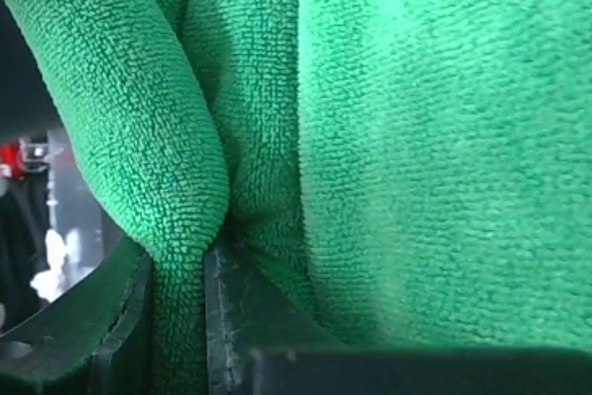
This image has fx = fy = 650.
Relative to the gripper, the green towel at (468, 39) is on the right.
